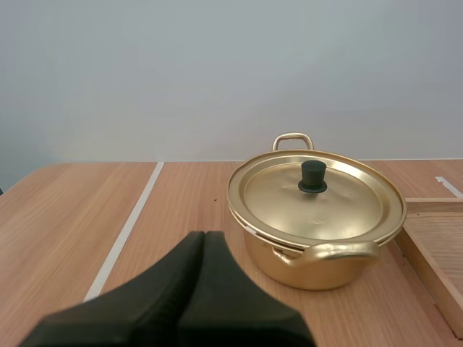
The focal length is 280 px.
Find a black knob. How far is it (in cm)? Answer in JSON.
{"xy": [312, 178], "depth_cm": 26.6}
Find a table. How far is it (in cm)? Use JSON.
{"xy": [72, 217], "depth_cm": 36.6}
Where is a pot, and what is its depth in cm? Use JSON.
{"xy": [304, 264], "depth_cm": 21.7}
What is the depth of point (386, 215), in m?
0.245
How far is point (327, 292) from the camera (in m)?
0.261
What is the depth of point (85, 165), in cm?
49.7
